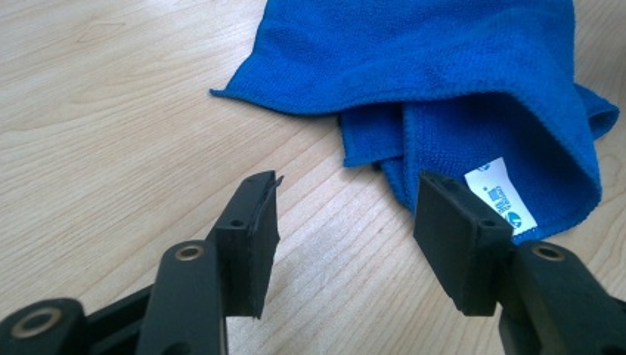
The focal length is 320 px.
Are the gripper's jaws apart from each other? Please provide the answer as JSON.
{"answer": "yes"}
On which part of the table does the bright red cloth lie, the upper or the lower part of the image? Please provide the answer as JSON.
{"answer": "upper part", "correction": "The cloth is blue, not bright red."}
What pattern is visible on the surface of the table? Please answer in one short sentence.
The table surface displays a light wood-grain pattern.
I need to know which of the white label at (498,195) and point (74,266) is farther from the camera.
the white label at (498,195)
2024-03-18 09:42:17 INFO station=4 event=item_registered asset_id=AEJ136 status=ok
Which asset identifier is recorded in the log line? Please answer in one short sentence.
The recorded asset identifier is AEJ136.
